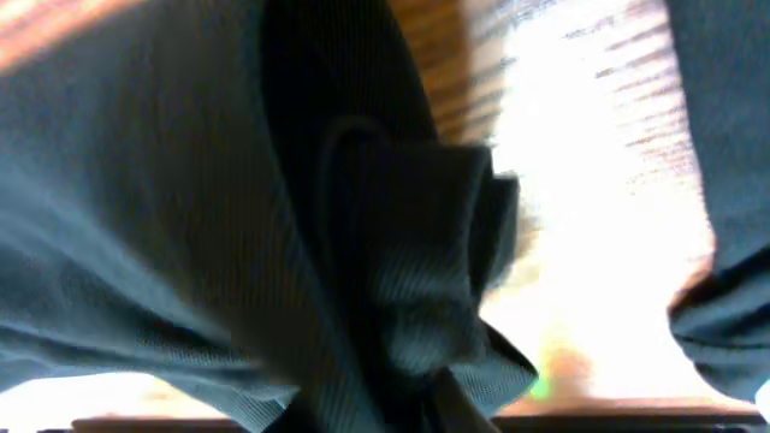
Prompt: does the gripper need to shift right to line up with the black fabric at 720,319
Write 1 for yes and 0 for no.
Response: 1

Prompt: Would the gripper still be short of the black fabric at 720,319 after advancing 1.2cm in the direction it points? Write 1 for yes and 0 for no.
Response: 1

